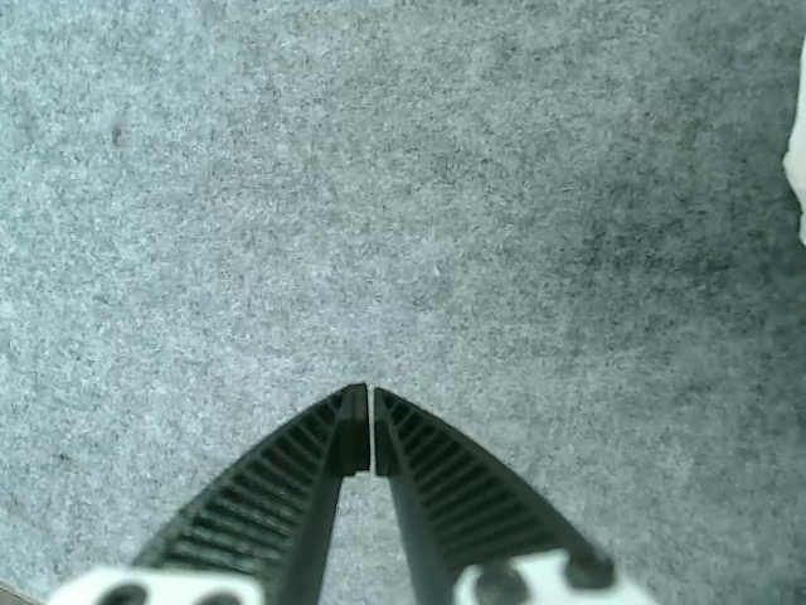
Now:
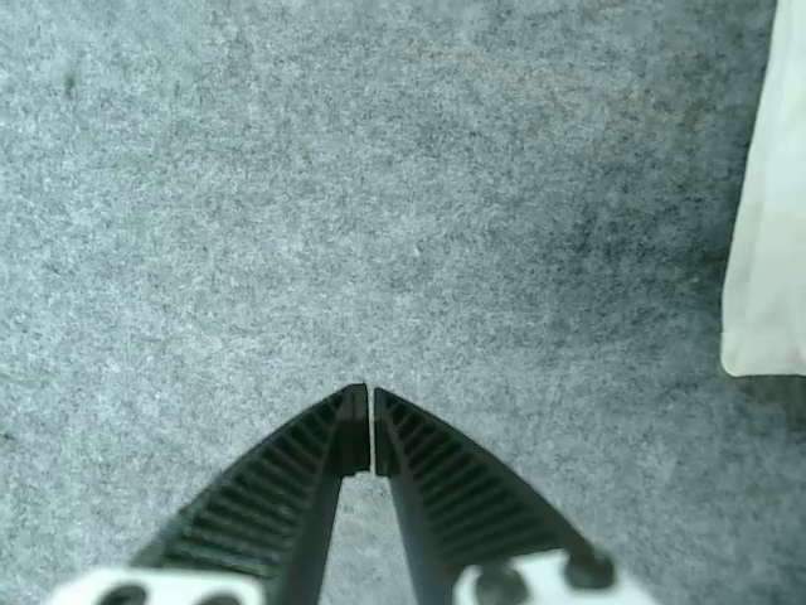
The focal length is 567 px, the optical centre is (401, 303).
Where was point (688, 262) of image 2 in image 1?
[694, 271]
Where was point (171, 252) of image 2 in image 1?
[211, 281]
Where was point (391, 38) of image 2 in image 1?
[406, 78]
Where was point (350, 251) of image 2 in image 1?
[375, 273]
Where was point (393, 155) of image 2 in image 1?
[412, 184]
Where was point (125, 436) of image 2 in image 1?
[171, 453]
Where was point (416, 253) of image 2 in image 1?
[436, 273]
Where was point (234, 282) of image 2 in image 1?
[269, 307]
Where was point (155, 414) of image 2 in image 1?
[198, 431]
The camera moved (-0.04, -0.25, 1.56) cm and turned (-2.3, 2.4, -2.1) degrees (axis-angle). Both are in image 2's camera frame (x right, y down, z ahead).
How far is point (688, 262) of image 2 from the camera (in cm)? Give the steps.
Match in image 1: (694, 271)
Lens distortion: small
Corrected for the turn = (694, 271) rotated by (2.3, -2.4, 2.1) degrees = (667, 259)
Disparity in x = 667 − 688 = -21 px
Pixels from centre = 667 − 401 = 266 px
Depth = (focal length × move right − pixels from centre × move ahead) ÷ disparity = (567 × (-0.04) − 266 × 1.56) ÷ (-21) = (-22.68 − 414.96) ÷ (-21) = -437.64 ÷ (-21) = 20.8 cm
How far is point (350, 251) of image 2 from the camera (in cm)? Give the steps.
Match in image 1: (375, 273)
Lens distortion: small
Corrected for the turn = (375, 273) rotated by (2.3, -2.4, 2.1) degrees = (353, 249)
Disparity in x = 353 − 350 = 3 px, too small to triangulate
Depth ≈ 22.3 cm
